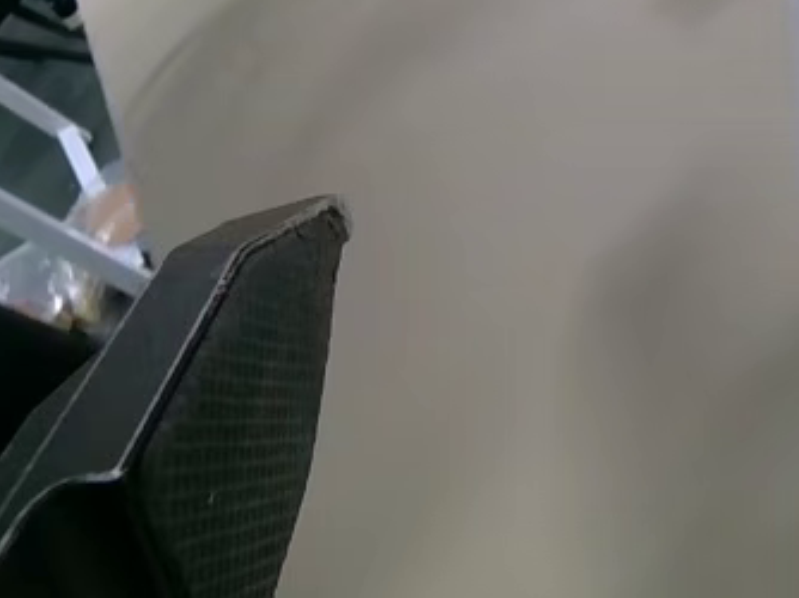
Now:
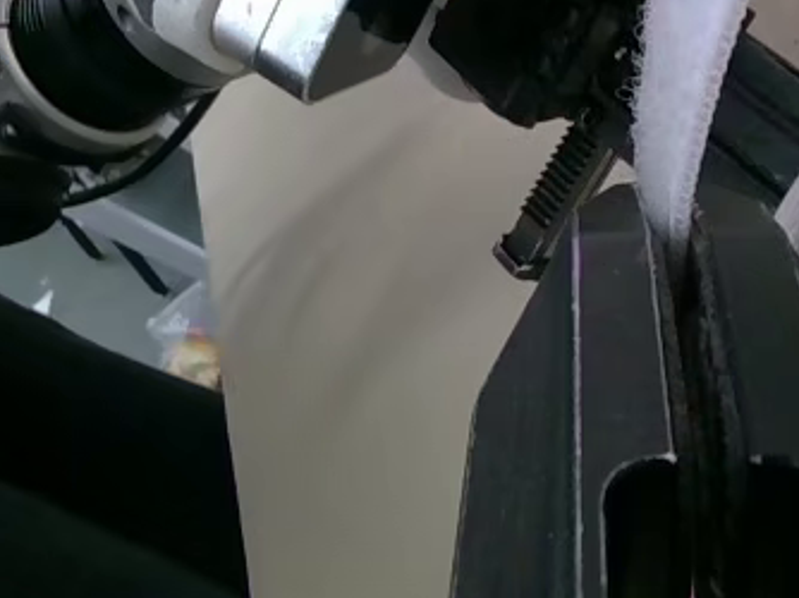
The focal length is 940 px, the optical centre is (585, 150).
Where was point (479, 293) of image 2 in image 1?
[455, 28]
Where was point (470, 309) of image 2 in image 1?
[444, 44]
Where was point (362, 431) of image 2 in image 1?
[313, 179]
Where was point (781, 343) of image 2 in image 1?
on the gripper
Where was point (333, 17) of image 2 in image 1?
out of view
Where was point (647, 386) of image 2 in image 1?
on the gripper
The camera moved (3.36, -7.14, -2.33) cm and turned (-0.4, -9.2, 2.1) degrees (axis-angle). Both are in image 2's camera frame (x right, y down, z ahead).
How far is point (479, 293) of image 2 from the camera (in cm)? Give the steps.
In image 1: (455, 28)
Lens distortion: small
Without the rotation = (455, 28) rotated by (0.4, 9.2, -2.1) degrees = (602, 25)
Disparity in y = 25 - 293 = -268 px
Pixels from centre = 25 - 150 = -125 px
Depth = (focal length · move down - pixels from centre · move ahead) / disparity = (940 · (-7.14) - (-125) · (-2.33)) / (-268) = (-6711.6 - 291.25) / (-268) = -7002.85 / (-268) = 26.1 cm
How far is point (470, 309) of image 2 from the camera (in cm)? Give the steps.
In image 1: (444, 44)
Lens distortion: small
Without the rotation = (444, 44) rotated by (0.4, 9.2, -2.1) degrees = (592, 41)
Disparity in y = 41 - 309 = -268 px
Pixels from centre = 41 - 150 = -109 px
Depth = (focal length · move down - pixels from centre · move ahead) / disparity = (940 · (-7.14) - (-109) · (-2.33)) / (-268) = (-6711.6 - 253.97) / (-268) = -6965.57 / (-268) = 26.0 cm
